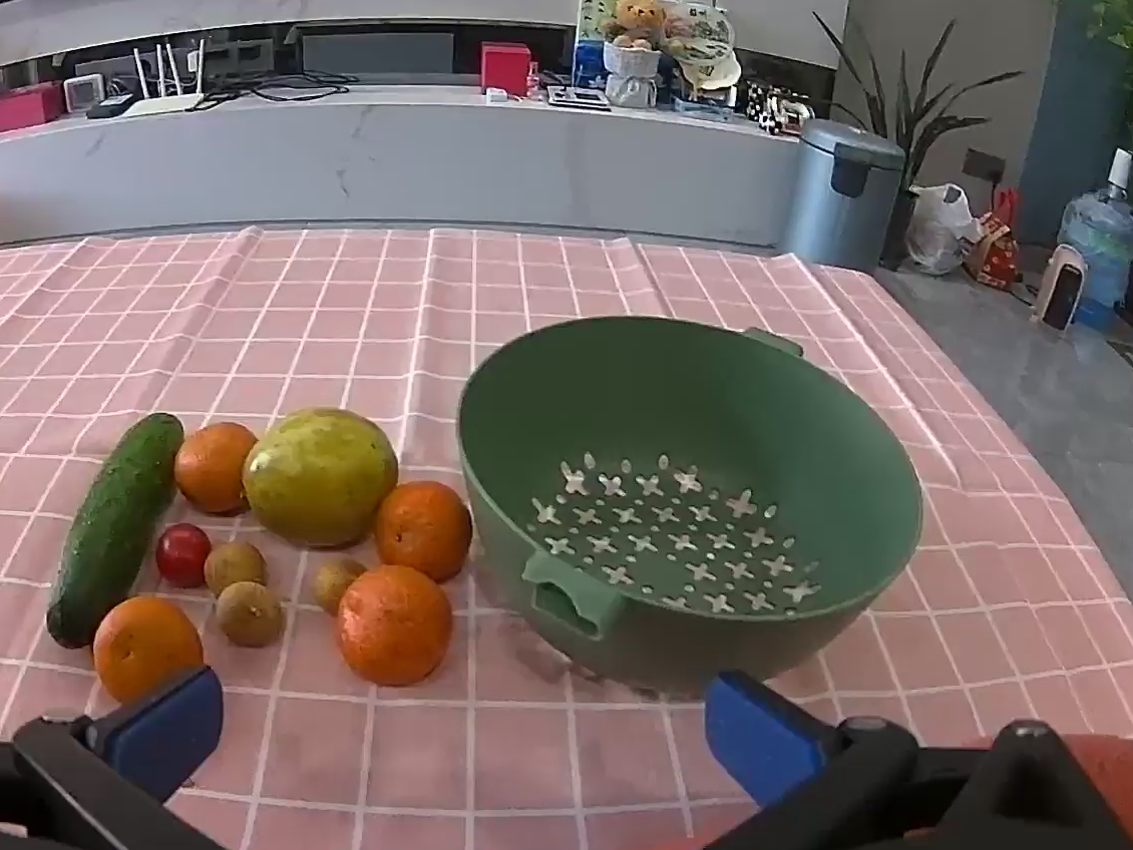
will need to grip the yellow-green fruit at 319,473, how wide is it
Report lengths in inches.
2.4
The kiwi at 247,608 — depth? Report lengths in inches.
11.4
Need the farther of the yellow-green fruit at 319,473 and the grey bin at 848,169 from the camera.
grey bin
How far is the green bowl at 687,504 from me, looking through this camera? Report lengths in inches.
14.5
